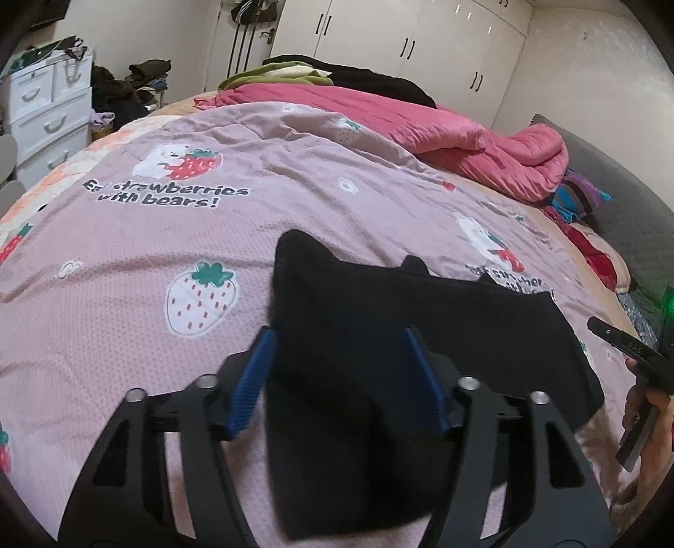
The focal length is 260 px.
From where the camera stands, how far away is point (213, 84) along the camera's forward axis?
2.19 m

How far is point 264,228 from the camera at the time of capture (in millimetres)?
268

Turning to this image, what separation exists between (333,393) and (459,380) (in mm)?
95

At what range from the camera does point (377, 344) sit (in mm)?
187

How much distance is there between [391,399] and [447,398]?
0.325 ft

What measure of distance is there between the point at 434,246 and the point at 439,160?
0.57m

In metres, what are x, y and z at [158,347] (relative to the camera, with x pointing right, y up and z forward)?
(-0.127, -0.056, 0.147)

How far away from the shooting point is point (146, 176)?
0.28 metres

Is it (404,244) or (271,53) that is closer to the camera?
(404,244)

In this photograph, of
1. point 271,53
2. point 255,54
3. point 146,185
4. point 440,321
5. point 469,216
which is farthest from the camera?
point 255,54

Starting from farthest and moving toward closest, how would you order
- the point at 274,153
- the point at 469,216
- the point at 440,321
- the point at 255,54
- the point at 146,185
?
the point at 255,54 → the point at 469,216 → the point at 274,153 → the point at 146,185 → the point at 440,321

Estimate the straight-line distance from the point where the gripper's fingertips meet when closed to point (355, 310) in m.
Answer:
0.07

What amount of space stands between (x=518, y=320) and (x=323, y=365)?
11.00 inches

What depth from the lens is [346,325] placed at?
0.611ft

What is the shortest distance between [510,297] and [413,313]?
0.19 m

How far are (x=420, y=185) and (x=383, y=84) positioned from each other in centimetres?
53.0

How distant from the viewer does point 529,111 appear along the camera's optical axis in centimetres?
161.4

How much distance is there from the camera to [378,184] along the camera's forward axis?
42.8 cm

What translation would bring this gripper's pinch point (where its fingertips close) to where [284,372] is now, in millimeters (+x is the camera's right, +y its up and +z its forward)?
(-32, -30, 21)

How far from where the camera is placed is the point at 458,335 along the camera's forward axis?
0.771 ft

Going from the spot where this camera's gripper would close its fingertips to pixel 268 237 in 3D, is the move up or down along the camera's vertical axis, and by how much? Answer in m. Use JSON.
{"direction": "up", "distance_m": 0.066}

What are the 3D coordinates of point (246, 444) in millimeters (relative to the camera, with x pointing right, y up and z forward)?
(-54, -105, 123)

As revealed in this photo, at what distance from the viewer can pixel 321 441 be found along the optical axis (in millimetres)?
125

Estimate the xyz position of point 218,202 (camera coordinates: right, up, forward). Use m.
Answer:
(-0.141, 0.079, 0.281)

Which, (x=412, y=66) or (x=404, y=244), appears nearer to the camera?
(x=404, y=244)

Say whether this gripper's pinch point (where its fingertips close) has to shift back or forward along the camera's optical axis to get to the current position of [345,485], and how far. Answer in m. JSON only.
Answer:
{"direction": "back", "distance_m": 0.022}
